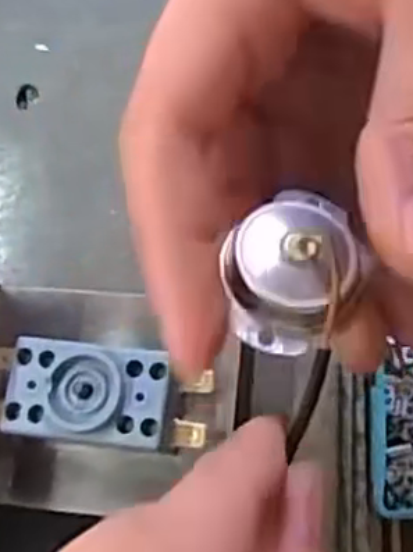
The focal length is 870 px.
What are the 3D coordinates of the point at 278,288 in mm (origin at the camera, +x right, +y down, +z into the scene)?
(14, 2, 162)

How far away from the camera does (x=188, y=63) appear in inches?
6.18

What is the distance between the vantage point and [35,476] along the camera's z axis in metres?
0.27

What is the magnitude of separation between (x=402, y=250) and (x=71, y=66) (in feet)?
0.71

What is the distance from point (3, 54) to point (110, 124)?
0.06m

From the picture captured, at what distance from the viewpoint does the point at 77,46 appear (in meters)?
0.33

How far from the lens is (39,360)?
25.8cm

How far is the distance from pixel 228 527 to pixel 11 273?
0.20m

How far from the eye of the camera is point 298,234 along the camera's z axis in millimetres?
165

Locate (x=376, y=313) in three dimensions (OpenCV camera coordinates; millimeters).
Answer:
(33, 7, 169)

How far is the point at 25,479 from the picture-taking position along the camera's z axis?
0.886 feet

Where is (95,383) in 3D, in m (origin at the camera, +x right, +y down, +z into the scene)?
(-0.031, 0.030, 0.253)

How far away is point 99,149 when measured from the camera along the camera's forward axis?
12.56 inches

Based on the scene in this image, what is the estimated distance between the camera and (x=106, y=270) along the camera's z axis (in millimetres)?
307

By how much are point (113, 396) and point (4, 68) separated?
6.06 inches

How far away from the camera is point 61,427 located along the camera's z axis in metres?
0.25
